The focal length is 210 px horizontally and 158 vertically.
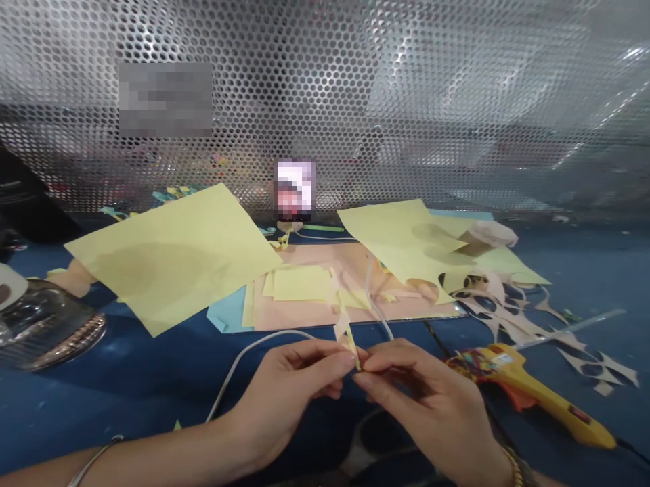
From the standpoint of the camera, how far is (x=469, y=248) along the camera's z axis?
46.0 cm

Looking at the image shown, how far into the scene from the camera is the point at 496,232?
431mm

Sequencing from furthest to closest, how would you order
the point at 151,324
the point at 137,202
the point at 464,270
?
the point at 137,202 → the point at 464,270 → the point at 151,324

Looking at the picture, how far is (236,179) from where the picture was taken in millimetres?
486

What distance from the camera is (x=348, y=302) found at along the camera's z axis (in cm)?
33.1

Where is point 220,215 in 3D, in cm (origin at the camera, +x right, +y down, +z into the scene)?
(-16.1, -5.7, 30.5)

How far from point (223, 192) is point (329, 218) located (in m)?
0.284

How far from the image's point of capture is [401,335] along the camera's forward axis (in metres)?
0.304

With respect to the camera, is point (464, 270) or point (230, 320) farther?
point (464, 270)

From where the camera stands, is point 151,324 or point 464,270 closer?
point 151,324

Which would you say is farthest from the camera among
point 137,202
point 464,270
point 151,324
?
point 137,202

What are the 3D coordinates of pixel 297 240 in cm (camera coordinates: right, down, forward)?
(-6.1, -1.1, 45.1)

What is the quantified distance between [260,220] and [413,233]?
0.347 metres

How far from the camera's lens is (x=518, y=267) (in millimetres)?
436

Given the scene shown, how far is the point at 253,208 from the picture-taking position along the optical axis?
0.496 meters

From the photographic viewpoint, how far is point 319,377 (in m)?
0.162

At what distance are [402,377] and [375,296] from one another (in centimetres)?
15.0

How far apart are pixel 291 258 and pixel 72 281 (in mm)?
332

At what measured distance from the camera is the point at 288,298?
31.9 cm

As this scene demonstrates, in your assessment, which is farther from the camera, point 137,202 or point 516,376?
point 137,202

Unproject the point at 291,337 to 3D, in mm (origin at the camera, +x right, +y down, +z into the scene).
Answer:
(-42, 150, 254)

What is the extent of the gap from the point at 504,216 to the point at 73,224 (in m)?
1.104

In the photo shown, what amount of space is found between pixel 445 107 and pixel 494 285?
0.444 meters
